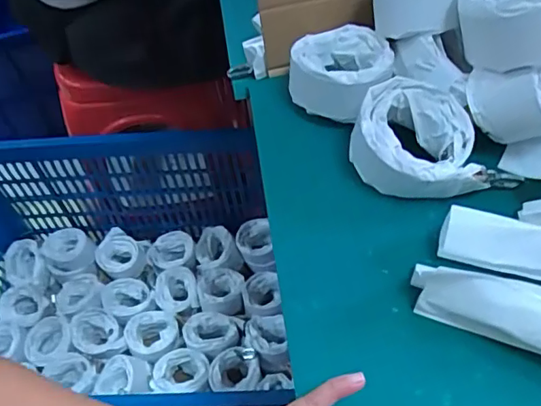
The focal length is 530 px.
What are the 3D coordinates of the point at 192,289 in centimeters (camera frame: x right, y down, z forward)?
(-16.8, 18.5, 114.1)

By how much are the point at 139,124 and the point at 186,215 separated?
25.1 cm

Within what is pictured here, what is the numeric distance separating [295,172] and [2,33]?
3.511 feet

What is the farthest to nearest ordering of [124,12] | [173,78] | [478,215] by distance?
[173,78] → [124,12] → [478,215]

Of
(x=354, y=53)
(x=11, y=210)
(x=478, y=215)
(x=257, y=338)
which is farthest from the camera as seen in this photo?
(x=11, y=210)

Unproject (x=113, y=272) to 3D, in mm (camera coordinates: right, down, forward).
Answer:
(-336, 148, 1137)

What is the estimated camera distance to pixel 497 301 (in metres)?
0.36

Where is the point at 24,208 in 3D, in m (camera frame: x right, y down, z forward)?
(-0.533, 0.013, 1.152)

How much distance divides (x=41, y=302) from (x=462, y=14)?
3.298 ft

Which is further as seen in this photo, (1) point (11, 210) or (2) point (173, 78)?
(1) point (11, 210)

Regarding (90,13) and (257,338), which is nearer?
(90,13)

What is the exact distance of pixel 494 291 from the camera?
0.36m

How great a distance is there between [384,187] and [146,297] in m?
0.79

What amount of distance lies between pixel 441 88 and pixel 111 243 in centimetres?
87.7

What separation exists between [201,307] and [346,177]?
68.2cm

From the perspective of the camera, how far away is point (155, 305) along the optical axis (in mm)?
1113

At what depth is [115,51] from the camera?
85.5cm

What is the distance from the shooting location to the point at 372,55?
49.9 cm

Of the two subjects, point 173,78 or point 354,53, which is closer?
point 354,53

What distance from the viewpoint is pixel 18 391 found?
332 mm

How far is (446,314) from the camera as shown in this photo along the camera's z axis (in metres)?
0.39

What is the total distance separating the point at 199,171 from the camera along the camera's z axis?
103.5cm

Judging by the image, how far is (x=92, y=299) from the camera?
1.14 m
